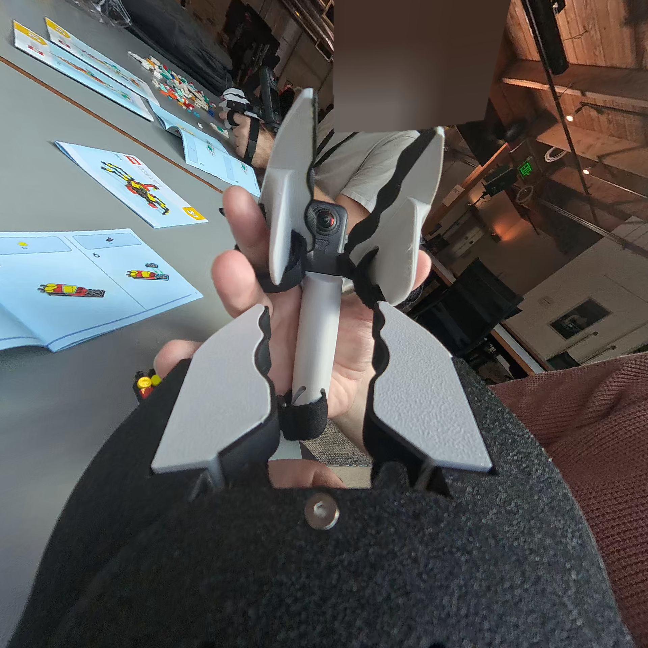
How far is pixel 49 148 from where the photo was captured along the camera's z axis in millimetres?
291

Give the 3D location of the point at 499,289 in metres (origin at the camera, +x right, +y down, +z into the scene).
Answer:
(1.062, -0.212, 1.647)

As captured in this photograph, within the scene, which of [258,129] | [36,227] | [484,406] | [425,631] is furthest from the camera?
[258,129]

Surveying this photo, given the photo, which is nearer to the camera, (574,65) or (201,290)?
(201,290)

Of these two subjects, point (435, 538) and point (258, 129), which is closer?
point (435, 538)

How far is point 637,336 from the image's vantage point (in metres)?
4.333

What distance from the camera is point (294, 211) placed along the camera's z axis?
0.455ft

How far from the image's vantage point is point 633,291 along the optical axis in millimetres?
4606

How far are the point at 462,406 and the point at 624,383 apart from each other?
34.0cm

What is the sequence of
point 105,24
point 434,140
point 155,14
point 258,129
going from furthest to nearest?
1. point 155,14
2. point 105,24
3. point 258,129
4. point 434,140

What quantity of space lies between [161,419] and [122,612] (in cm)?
3.8

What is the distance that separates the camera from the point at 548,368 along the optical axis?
3.329m

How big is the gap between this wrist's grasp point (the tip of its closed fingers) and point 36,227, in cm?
25.2

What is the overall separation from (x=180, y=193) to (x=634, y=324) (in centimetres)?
663.4

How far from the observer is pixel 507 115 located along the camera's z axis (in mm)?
4836

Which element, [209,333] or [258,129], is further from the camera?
[258,129]

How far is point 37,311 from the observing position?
0.579 feet

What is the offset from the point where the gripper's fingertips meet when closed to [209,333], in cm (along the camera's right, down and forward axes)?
(-10.9, 1.9, 11.6)

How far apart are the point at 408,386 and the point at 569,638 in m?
0.050

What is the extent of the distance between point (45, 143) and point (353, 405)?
42.8 centimetres

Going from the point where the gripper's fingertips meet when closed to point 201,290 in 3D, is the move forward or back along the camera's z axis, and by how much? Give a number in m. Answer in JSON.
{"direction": "forward", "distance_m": 0.150}

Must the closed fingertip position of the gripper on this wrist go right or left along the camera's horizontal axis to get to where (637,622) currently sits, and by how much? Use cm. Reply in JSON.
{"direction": "right", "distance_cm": 20.4}

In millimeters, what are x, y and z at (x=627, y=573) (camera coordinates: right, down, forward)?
(211, 173, 189)

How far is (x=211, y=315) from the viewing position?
278mm

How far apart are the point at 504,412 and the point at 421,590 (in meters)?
0.049

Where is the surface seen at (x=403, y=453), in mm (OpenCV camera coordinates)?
(19, 31, 66)

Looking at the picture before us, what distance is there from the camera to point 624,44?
2.819 meters
